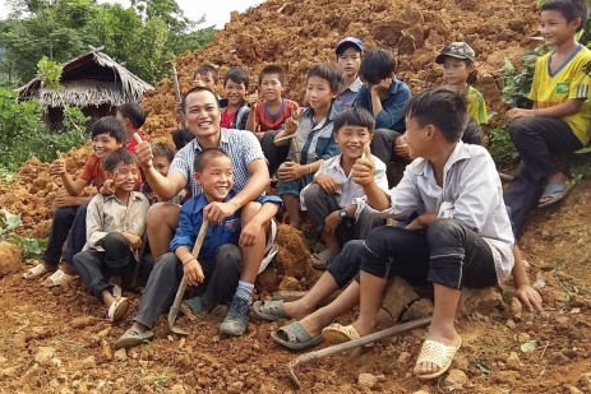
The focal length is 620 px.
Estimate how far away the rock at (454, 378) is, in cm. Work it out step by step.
Endpoints: (444, 379), (468, 379)
Actual span ≈ 10.7 cm
Span in the image = 468 - 444 = 24 px
Depth = focal length × actual span / span in the image = 620 × 10.7 / 24 = 276.4 cm
